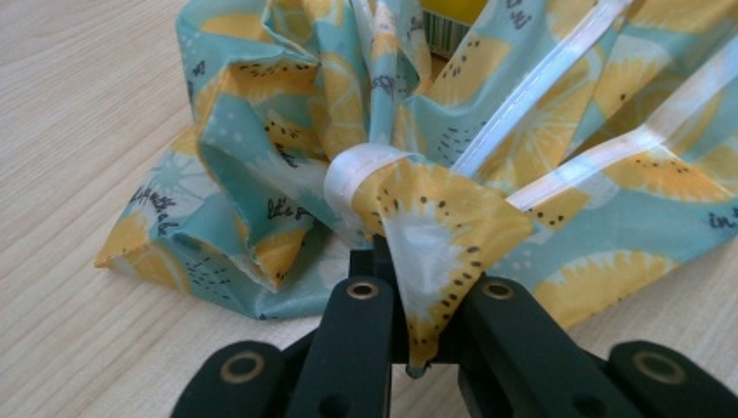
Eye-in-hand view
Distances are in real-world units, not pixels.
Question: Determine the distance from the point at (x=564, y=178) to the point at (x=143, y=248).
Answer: 14 centimeters

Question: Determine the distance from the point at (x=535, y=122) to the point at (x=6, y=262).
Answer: 20 centimeters

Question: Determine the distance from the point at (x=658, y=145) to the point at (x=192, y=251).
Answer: 15 centimeters

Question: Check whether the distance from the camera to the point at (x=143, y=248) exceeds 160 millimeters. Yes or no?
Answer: No

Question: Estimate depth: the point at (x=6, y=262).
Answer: 14 centimeters

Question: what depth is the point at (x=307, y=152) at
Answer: 12 centimeters

